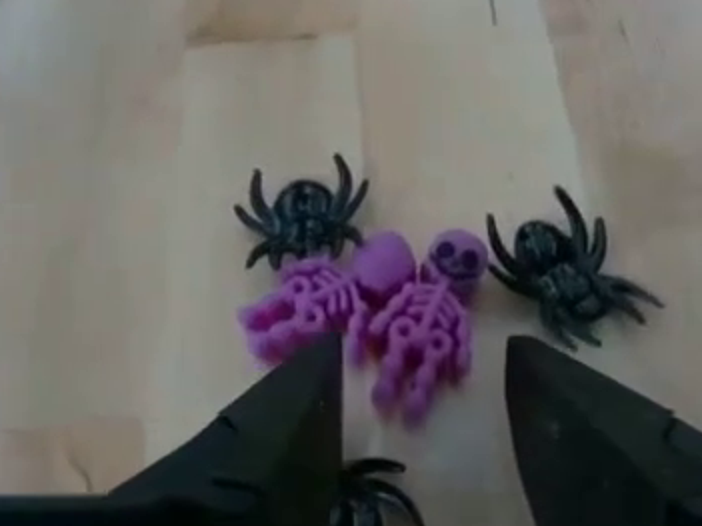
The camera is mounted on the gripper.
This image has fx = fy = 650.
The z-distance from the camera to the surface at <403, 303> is 11.6 cm.
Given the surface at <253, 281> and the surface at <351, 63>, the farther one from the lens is the surface at <351, 63>.
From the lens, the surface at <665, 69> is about 14.3 cm away.
